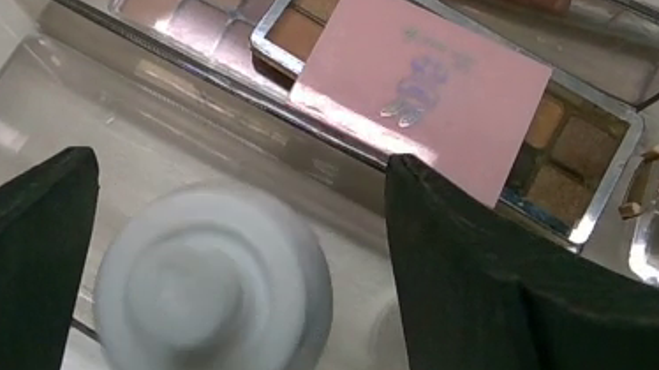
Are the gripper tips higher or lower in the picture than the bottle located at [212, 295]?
Higher

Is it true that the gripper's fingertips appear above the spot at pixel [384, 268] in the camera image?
Yep

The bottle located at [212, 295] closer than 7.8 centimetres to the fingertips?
Yep

